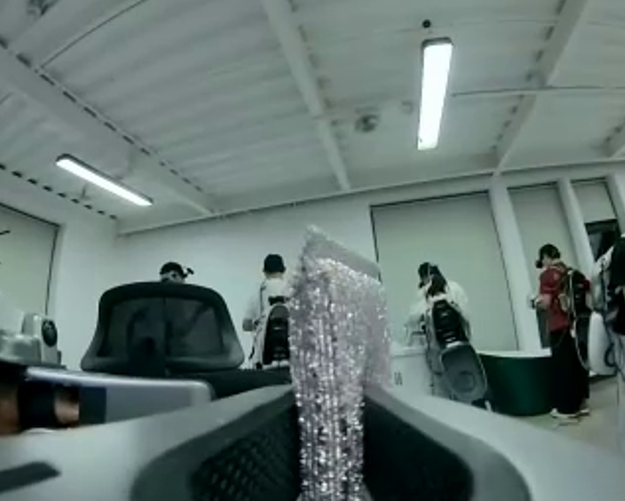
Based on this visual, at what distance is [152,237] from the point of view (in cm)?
433.9

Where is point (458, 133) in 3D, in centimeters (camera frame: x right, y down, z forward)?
(151.5, -123.9, 276.1)

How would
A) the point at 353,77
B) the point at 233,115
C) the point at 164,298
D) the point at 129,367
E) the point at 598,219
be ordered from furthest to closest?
the point at 598,219
the point at 233,115
the point at 353,77
the point at 164,298
the point at 129,367

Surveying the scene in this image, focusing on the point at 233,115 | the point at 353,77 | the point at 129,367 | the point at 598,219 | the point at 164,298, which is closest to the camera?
the point at 129,367

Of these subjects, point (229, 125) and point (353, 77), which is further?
point (229, 125)

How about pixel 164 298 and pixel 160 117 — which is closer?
pixel 164 298

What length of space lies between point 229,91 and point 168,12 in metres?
0.776

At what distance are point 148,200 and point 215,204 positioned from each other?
98.5 cm

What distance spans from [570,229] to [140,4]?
183.74 inches

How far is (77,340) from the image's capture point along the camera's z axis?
3.490 meters

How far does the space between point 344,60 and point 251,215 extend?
251.3cm

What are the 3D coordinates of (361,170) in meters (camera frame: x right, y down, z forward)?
(0.593, -0.979, 3.517)

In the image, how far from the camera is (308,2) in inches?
57.33

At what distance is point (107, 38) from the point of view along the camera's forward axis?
1509 mm

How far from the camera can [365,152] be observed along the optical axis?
123.42 inches

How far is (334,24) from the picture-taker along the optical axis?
161.0 centimetres

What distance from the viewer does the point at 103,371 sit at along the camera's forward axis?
51.2 cm

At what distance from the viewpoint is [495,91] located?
6.153 ft

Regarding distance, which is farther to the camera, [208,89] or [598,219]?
[598,219]

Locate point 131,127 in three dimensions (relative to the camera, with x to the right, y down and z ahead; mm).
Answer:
(-1680, -1106, 2422)

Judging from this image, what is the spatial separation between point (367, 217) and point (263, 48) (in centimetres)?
230.0

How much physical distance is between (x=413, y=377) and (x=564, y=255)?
2423 mm

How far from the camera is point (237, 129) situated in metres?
2.627
